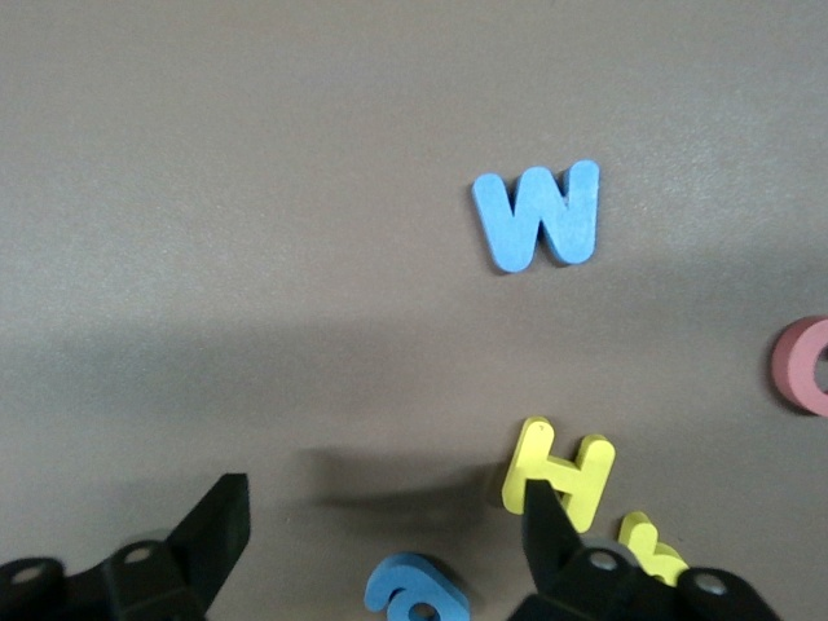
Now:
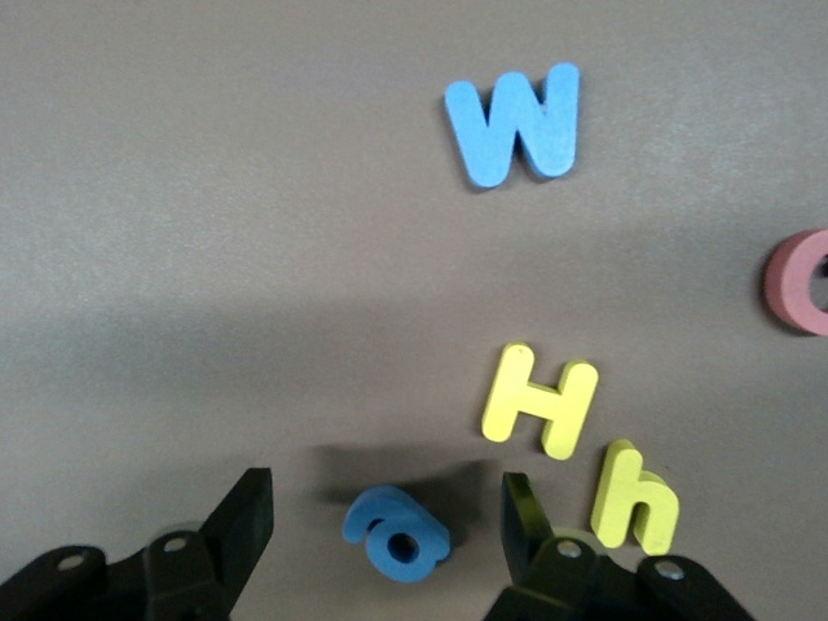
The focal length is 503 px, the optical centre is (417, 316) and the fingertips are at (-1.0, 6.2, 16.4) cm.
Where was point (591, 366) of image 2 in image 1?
[608, 442]
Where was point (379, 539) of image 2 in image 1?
[400, 608]
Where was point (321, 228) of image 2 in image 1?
[346, 296]
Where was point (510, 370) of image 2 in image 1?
[531, 444]
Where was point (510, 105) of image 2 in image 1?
[535, 197]
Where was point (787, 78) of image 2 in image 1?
[789, 177]
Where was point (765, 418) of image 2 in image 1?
[773, 493]
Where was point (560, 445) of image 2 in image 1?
[578, 517]
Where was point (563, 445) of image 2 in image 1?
[581, 517]
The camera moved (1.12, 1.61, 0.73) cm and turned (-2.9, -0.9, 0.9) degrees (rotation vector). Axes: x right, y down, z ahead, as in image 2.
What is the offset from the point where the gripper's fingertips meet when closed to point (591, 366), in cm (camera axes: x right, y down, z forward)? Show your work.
In image 1: (608, 442)
Lens distortion: small
With the camera's turn undone = (608, 442) rotated by (2.9, 0.9, -0.9) degrees = (617, 413)
Parallax in y = 413 − 366 = 47 px
Pixels from centre = 413 − 316 = 97 px
Depth = (focal length × move down − pixels from centre × move ahead) / parallax = (503 × 1.61 − 97 × 0.73) / 47 = (809.83 − 70.81) / 47 = 739.02 / 47 = 15.7 cm
Right of the camera = (x − centre x) × depth / focal length = (591 − 417) × 15.7 / 503 = 5.4 cm
Down from the camera = (y − centre y) × depth / focal length = (366 − 316) × 15.7 / 503 = 1.6 cm
Offset = (right, down, depth) − fingertips = (5.4, 1.6, 15.7) − (-1.0, 6.2, 16.4) = (6.4, -4.6, -0.7) cm
Between the fingers? no
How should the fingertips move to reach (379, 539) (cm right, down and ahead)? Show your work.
In image 1: (400, 608)
Lens distortion: small
With the camera's turn undone = (400, 608) rotated by (2.9, 0.9, -0.9) degrees = (413, 575)
Parallax in y = 575 − 539 = 36 px
Pixels from centre = 575 − 316 = 259 px
Depth = (focal length × move down − pixels from centre × move ahead) / parallax = (503 × 1.61 − 259 × 0.73) / 36 = (809.83 − 189.07) / 36 = 620.76 / 36 = 17.2 cm
Right of the camera = (x − centre x) × depth / focal length = (379 − 417) × 17.2 / 503 = -1.3 cm
Down from the camera = (y − centre y) × depth / focal length = (539 − 316) × 17.2 / 503 = 7.6 cm
Offset = (right, down, depth) − fingertips = (-1.3, 7.6, 17.2) − (-1.0, 6.2, 16.4) = (-0.3, 1.4, 0.8) cm
Between the fingers? maybe
